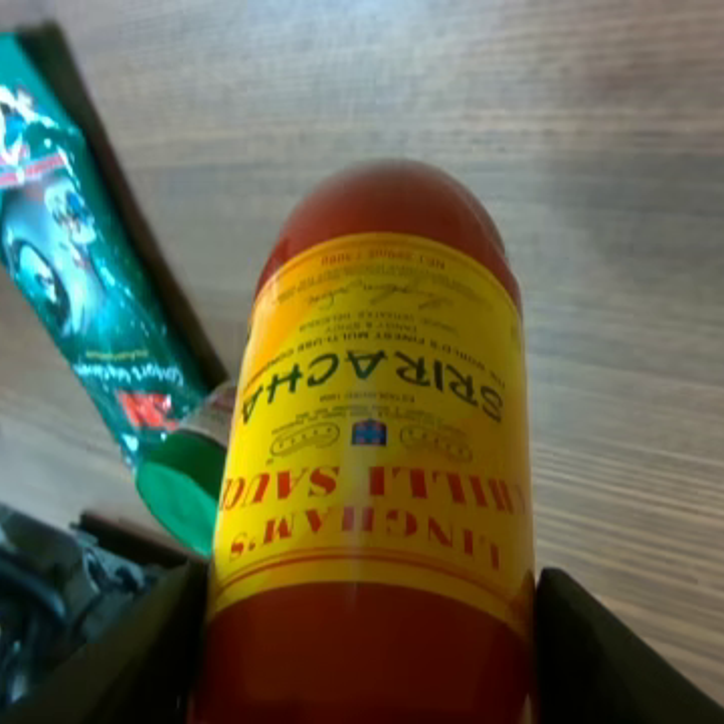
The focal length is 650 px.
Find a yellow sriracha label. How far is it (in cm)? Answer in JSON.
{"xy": [373, 495], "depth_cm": 8.3}
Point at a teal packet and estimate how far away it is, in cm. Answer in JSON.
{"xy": [7, 141], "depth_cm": 31.9}
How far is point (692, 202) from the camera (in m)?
0.198
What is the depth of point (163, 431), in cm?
42.1
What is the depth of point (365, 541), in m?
0.080
